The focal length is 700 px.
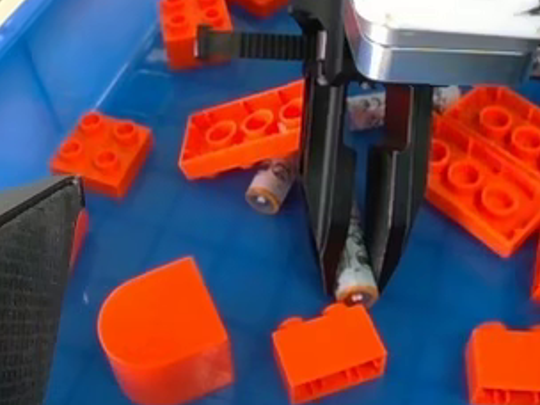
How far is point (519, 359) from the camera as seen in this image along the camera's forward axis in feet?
0.658

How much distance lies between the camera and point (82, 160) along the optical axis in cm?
25.4

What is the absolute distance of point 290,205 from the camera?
0.817 ft

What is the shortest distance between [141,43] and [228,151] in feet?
0.281

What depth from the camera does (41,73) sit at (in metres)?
0.244

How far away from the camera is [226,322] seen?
224mm

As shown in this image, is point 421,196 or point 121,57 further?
point 121,57

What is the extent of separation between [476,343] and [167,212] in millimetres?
112

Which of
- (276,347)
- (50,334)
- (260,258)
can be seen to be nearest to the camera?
(50,334)

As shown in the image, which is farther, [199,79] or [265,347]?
[199,79]

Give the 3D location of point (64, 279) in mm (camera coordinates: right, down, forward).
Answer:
(-27, 10, 94)

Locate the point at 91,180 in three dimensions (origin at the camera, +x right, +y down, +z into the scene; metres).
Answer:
(-0.064, -0.008, 0.251)

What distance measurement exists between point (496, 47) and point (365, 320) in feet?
0.304

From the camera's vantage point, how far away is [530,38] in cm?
14.9

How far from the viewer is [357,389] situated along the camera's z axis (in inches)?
8.27

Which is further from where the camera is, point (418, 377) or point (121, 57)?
point (121, 57)

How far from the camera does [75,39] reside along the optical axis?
0.259 metres

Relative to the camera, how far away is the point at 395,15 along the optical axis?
14.7 centimetres

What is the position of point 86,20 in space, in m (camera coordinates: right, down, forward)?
(-0.070, -0.070, 0.263)

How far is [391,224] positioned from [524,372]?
5.5cm

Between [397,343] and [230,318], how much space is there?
0.052 metres

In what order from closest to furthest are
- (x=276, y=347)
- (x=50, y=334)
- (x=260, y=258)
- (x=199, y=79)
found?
(x=50, y=334) < (x=276, y=347) < (x=260, y=258) < (x=199, y=79)

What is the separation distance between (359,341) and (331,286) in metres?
0.023
